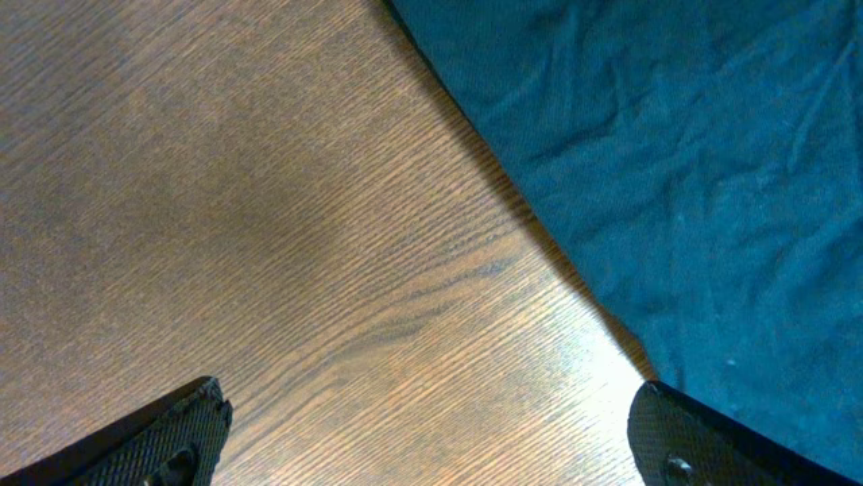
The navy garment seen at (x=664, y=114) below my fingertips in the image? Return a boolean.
false
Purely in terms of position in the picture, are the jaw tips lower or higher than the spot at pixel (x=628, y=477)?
higher
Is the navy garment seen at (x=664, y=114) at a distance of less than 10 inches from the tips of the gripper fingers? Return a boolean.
true
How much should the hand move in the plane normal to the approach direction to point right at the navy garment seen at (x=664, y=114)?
right 3.9 inches; up 1.7 inches
